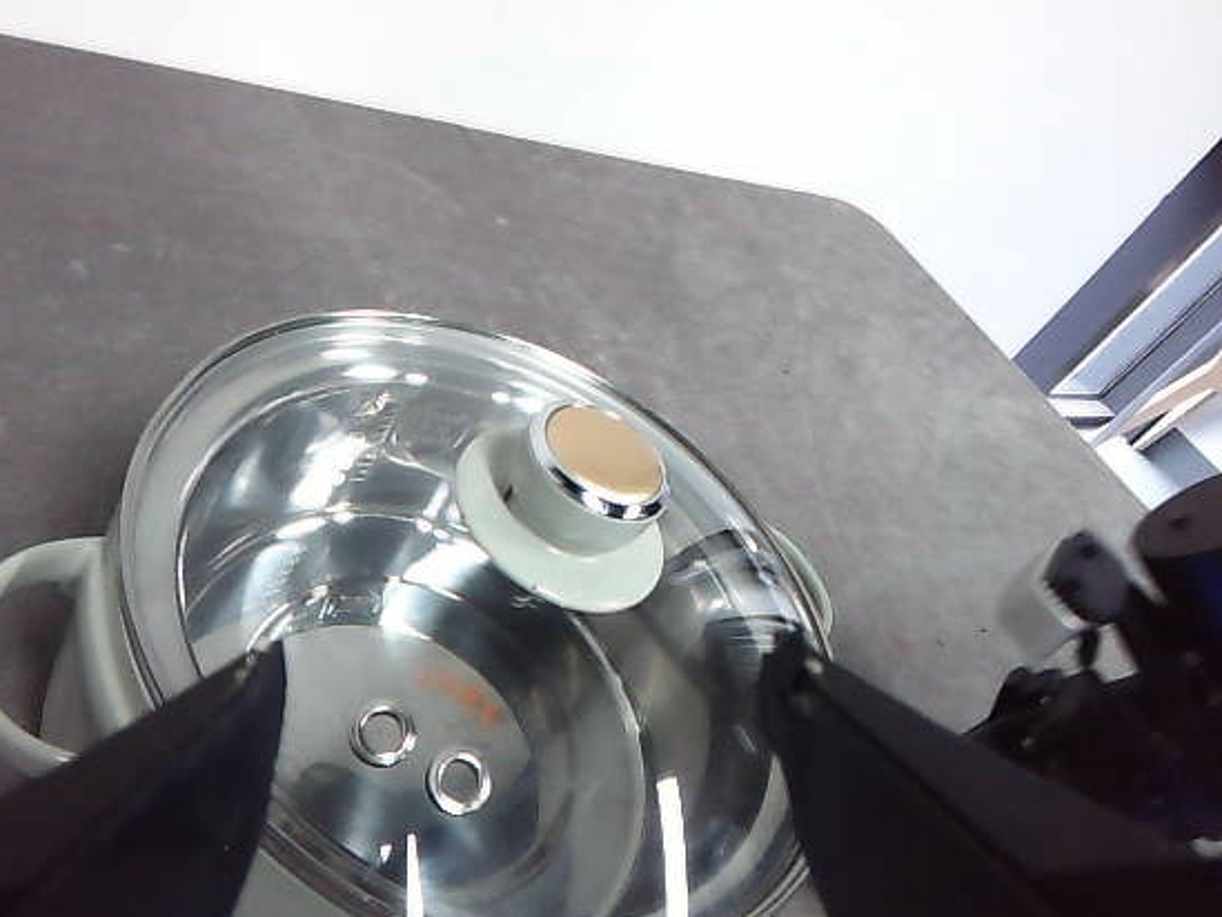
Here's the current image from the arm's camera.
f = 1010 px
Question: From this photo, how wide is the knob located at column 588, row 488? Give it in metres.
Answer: ~0.060 metres

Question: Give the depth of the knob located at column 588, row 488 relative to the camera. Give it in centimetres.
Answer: ~27.9 centimetres

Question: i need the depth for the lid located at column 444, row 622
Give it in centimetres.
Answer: ~41.1 centimetres

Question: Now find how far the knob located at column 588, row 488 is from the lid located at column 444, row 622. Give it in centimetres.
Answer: ~15.2 centimetres

